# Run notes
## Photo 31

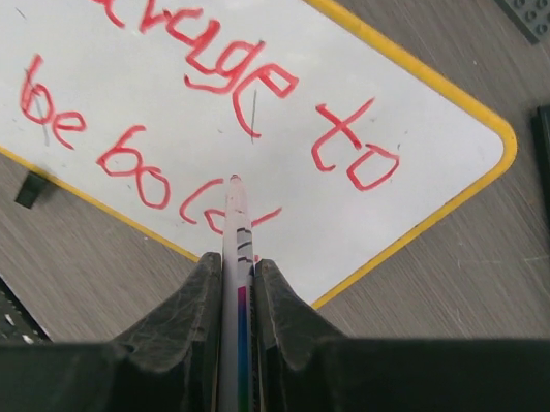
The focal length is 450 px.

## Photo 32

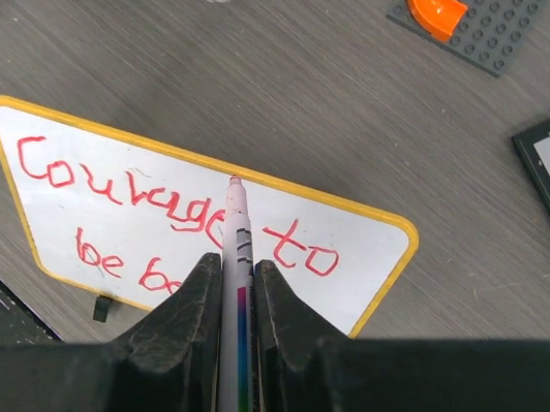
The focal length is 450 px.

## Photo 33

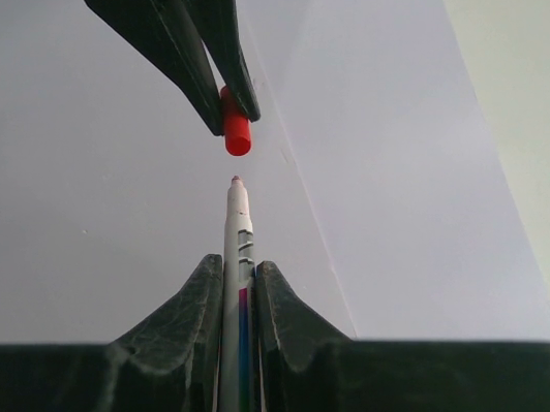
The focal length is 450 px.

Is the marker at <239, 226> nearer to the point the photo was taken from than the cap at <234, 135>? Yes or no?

Yes

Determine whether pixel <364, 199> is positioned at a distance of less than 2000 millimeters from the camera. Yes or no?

Yes

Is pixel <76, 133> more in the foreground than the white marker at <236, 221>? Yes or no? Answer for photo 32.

No

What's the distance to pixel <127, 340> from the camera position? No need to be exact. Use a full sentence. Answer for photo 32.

The photo places pixel <127, 340> at a depth of 80 millimeters.

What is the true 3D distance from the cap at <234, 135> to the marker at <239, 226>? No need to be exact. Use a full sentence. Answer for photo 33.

The distance from the cap at <234, 135> to the marker at <239, 226> is 55 millimeters.

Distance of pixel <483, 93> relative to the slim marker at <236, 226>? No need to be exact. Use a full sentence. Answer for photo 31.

The slim marker at <236, 226> and pixel <483, 93> sit about 353 millimeters from each other.

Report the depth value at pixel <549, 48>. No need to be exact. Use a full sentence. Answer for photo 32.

Pixel <549, 48> has a depth from the camera of 456 millimeters.

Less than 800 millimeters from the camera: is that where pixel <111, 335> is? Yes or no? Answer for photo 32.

Yes

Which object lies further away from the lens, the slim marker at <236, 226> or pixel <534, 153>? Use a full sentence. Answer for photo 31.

Between the slim marker at <236, 226> and pixel <534, 153>, the one lying at greater depth is pixel <534, 153>.

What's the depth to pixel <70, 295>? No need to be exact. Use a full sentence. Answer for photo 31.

The camera is separated from pixel <70, 295> by 343 millimeters.

